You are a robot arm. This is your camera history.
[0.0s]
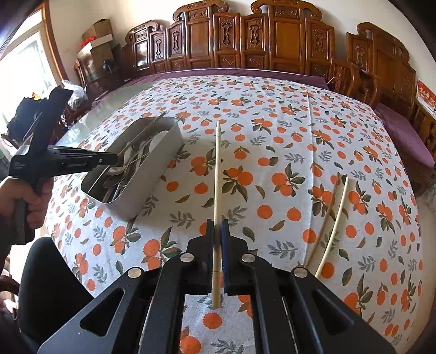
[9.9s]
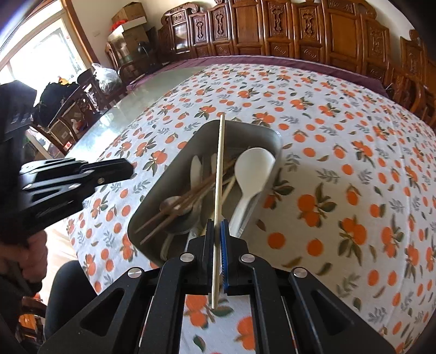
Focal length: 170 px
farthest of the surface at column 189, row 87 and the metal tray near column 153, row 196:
the surface at column 189, row 87
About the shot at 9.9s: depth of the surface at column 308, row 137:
254 millimeters
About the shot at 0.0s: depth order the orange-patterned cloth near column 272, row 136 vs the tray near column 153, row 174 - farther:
the orange-patterned cloth
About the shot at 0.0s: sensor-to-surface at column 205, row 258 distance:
81 millimeters
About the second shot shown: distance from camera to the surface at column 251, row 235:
191 millimeters
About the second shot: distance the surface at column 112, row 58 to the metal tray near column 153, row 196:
2071 millimeters
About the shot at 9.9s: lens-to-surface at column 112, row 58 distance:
1217 millimeters
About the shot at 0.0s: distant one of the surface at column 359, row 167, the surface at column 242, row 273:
the surface at column 359, row 167
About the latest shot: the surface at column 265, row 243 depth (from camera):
181 millimeters
